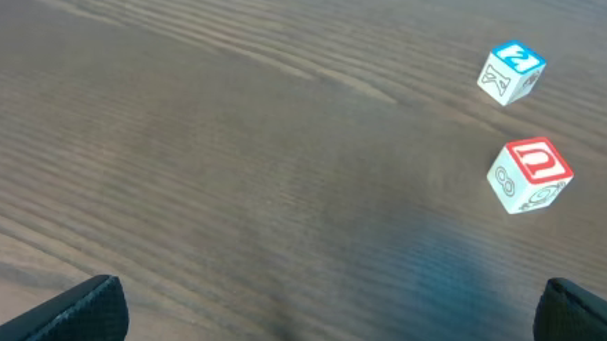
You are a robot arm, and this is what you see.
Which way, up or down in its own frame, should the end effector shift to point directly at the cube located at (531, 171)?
Down.

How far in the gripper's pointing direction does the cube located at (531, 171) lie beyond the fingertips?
14.3 cm.

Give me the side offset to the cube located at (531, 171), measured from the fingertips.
11.3 cm to the right.

